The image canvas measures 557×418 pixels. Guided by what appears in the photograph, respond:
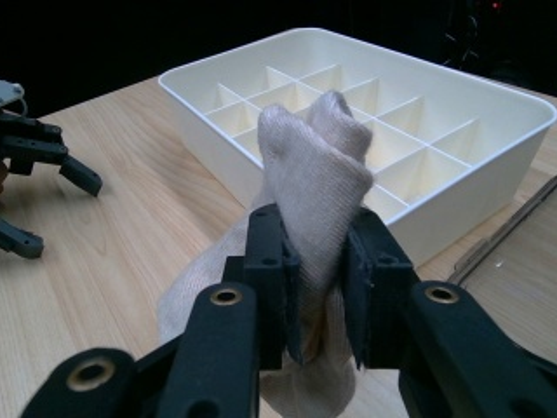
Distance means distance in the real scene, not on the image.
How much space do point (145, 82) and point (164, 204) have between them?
12.21 inches

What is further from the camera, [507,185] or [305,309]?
[507,185]

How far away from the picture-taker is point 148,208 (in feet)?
1.124

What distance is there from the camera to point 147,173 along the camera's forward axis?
1.262 ft

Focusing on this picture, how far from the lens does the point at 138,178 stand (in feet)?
1.244

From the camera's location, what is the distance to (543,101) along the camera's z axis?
26.0 cm

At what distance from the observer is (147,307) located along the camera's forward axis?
261mm

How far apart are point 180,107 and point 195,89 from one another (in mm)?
70

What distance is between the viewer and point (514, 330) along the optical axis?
22.1 centimetres

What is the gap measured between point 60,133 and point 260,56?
21.9 centimetres

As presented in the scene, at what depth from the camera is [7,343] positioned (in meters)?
0.250

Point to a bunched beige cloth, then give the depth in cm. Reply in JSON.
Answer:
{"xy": [314, 175], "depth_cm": 8.8}

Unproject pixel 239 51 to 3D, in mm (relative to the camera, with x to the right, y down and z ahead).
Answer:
(-42, -169, 404)

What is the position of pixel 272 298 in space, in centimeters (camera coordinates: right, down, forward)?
(-0.1, 1.7, 7.3)

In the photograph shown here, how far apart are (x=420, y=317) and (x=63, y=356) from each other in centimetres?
24.9

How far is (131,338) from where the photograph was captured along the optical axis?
0.799 feet

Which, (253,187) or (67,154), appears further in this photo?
(67,154)

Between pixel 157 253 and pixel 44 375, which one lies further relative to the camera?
pixel 157 253
